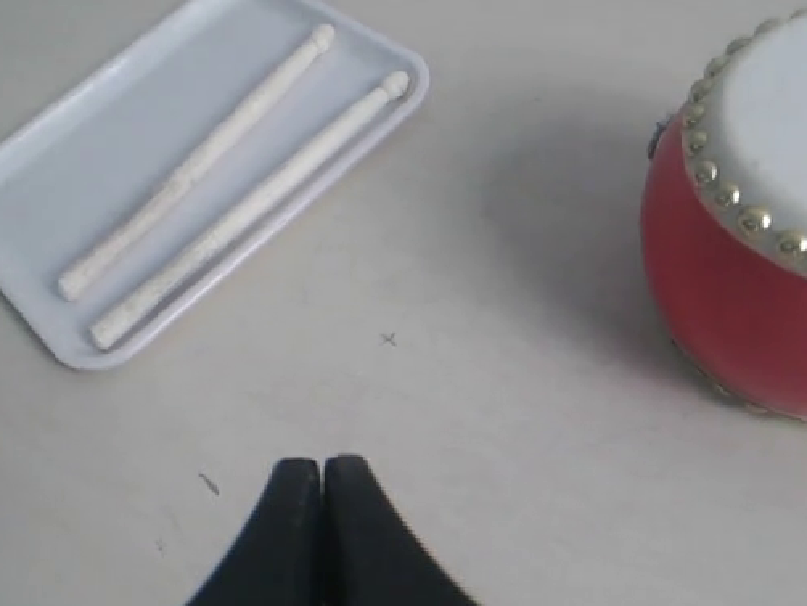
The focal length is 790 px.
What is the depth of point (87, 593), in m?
0.35
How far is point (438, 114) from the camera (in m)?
0.44
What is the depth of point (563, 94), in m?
0.43
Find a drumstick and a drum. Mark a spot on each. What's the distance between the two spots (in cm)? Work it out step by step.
Drumstick: pixel (81, 275), depth ≈ 43.7 cm
Drum: pixel (735, 190), depth ≈ 25.7 cm
Gap in the image plane ≈ 26.3 cm
Depth gap = 43.7 − 25.7 = 18.0 cm
Straight-line distance = √(gap in the image plane² + depth gap²) = √(26.3² + 18.0²) = 31.9 cm
